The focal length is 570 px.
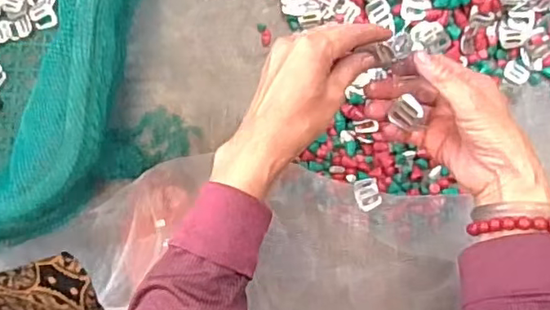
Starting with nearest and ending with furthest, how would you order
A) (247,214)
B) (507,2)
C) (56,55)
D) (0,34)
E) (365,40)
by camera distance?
(247,214), (365,40), (56,55), (507,2), (0,34)

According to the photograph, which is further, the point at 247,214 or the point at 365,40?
the point at 365,40

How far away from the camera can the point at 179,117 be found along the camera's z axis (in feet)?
2.120

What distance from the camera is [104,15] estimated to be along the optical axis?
507 millimetres

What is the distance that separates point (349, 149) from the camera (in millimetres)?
625

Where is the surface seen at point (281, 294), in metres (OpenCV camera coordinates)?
(0.006, 0.136, 0.550)

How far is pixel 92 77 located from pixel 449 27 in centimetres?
38.1

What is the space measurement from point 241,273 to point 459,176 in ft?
0.598

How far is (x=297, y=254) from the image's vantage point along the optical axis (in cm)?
55.3

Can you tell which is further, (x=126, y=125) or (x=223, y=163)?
(x=126, y=125)

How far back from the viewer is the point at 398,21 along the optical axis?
2.040 ft

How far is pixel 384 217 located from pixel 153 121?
0.914 feet

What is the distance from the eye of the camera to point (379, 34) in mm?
414

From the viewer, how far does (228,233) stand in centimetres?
36.1

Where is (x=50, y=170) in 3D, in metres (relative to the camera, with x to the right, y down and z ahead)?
(-0.187, 0.013, 0.472)

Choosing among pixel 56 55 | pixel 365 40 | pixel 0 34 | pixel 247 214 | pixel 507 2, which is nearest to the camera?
pixel 247 214

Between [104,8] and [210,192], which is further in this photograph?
[104,8]

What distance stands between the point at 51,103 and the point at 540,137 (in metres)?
0.502

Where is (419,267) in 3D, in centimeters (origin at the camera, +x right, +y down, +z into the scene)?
(13.2, 10.2, 51.6)

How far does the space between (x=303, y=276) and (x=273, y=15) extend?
0.997 ft

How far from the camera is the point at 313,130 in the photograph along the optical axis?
38.5 cm

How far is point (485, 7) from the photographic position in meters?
0.607
